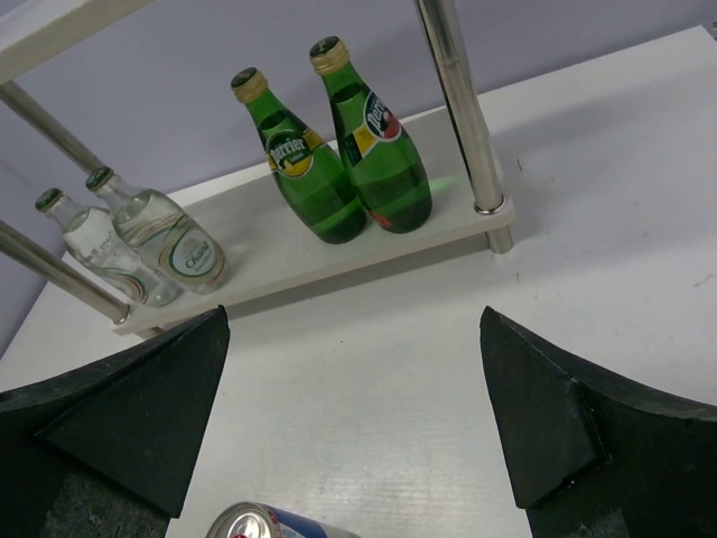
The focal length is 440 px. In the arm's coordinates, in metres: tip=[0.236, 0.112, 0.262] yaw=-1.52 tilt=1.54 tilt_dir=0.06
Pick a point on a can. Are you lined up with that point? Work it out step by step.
Can: pixel (244, 520)
Going straight down, the gripper lands at: (499, 482)
Gap right in the picture ~ -0.132 m
Gap up in the picture ~ -0.037 m
Picture right, in the arm's axes = (cos(yaw), sin(yaw)) = (cos(-1.52), sin(-1.52)) = (0.051, -0.999)
Picture up, in the arm's axes = (-sin(yaw), cos(yaw)) = (0.999, 0.051)
Move = gap right * picture right + gap up * picture up = -0.132 * (0.051, -0.999) + (-0.037) * (0.999, 0.051) = (-0.044, 0.130) m
Target = tip + move = (0.236, 0.112) + (-0.044, 0.130) = (0.192, 0.242) m
Length of the move = sqrt((-0.044)**2 + 0.130**2) = 0.137 m
Lined up (within 0.02 m)? 0.137 >= 0.02, so no
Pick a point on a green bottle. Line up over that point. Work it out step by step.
Green bottle: pixel (317, 189)
Going straight down, the gripper lands at: (499, 482)
Gap right in the picture ~ -0.100 m
Gap up in the picture ~ 0.230 m
Picture right, in the arm's axes = (cos(yaw), sin(yaw)) = (cos(-1.52), sin(-1.52)) = (0.051, -0.999)
Picture up, in the arm's axes = (-sin(yaw), cos(yaw)) = (0.999, 0.051)
Move = gap right * picture right + gap up * picture up = -0.100 * (0.051, -0.999) + 0.230 * (0.999, 0.051) = (0.225, 0.112) m
Target = tip + move = (0.236, 0.112) + (0.225, 0.112) = (0.461, 0.224) m
Length of the move = sqrt(0.225**2 + 0.112**2) = 0.251 m
Lined up to begin with (within 0.02 m)? 0.251 >= 0.02, so no
